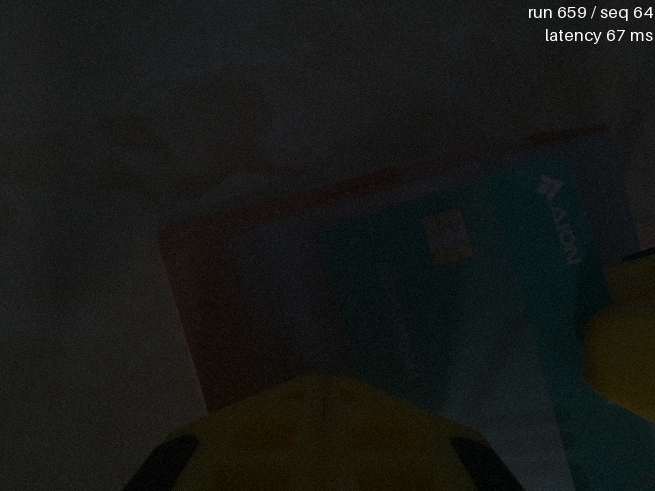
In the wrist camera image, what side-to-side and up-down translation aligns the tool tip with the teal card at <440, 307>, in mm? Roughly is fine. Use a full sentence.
To center the teal card at <440, 307> on the tool axis, the gripper moves 24 mm to the right and 24 mm up.
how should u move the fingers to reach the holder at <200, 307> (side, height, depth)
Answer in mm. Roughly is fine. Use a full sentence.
To land the fingertips on the holder at <200, 307>, translate the gripper 27 mm to the left, 22 mm up and 4 mm forward.
